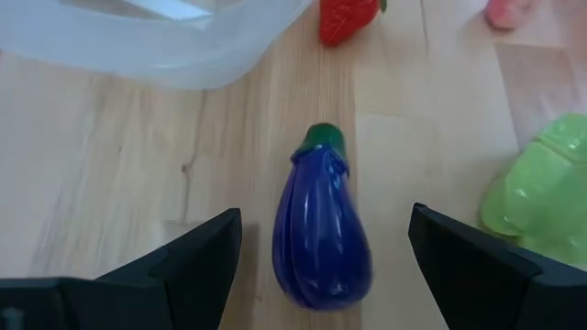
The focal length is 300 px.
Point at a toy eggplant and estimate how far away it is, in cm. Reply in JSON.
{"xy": [323, 269], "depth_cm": 9.5}
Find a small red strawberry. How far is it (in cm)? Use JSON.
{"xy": [347, 15], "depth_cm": 14.7}
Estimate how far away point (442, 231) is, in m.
0.085
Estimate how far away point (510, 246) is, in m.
0.072
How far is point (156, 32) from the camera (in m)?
0.101
